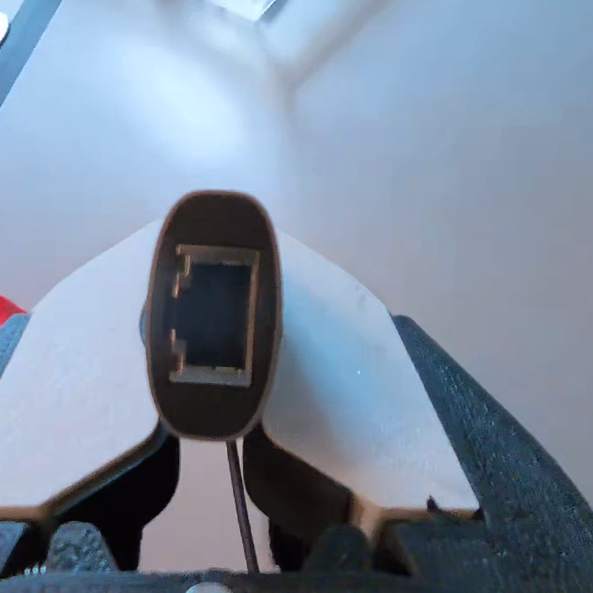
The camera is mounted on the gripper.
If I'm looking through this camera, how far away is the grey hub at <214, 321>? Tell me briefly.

Approximately 6.4 cm.

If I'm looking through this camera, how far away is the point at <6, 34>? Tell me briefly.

Approximately 39.1 cm.

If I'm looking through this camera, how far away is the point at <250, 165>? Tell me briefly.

Approximately 28.9 cm.

